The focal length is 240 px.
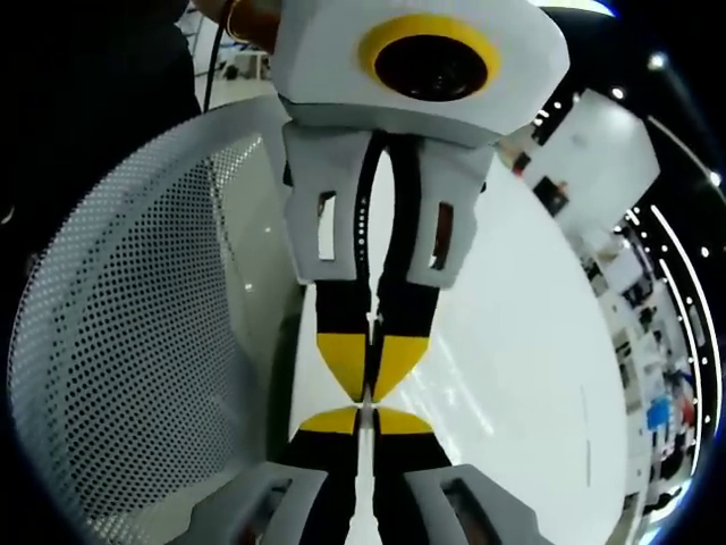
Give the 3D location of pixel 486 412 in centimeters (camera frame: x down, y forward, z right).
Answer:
(14.3, 23.0, 14.4)

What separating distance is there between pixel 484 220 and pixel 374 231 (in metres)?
0.338

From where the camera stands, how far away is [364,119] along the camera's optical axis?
0.065m

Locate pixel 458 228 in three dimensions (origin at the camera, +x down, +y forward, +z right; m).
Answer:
(-0.025, 0.089, 0.038)

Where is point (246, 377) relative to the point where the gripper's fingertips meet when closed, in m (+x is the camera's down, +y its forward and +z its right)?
(0.020, 0.055, -0.113)

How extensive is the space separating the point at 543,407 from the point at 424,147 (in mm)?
402

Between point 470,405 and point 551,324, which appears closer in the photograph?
point 470,405

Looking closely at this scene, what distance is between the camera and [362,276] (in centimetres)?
9.8

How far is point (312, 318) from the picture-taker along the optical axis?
0.220m

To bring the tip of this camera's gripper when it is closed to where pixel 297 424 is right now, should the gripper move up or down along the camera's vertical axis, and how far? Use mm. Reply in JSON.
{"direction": "down", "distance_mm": 50}

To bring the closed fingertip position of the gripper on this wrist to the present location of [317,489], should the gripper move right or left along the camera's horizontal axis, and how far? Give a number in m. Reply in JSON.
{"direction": "left", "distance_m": 0.023}

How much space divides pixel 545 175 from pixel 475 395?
2.830m

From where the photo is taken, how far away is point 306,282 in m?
0.098

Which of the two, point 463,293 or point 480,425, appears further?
point 463,293

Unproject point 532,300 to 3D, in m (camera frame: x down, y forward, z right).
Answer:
(0.020, 0.405, 0.346)

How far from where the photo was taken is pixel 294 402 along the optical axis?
17.3 cm

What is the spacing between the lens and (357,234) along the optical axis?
0.308 ft

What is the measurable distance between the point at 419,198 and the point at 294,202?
0.157 ft

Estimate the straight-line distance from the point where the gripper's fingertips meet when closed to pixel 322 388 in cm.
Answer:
8.1

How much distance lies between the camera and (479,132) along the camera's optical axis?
0.059 meters

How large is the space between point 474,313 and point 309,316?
0.738 ft

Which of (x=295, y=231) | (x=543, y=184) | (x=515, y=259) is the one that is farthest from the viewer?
(x=543, y=184)

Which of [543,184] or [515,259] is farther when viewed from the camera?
[543,184]

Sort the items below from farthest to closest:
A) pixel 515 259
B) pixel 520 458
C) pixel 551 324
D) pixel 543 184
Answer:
pixel 543 184, pixel 515 259, pixel 551 324, pixel 520 458

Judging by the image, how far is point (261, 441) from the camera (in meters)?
0.159

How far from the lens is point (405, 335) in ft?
0.340

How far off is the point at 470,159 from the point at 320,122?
5.8cm
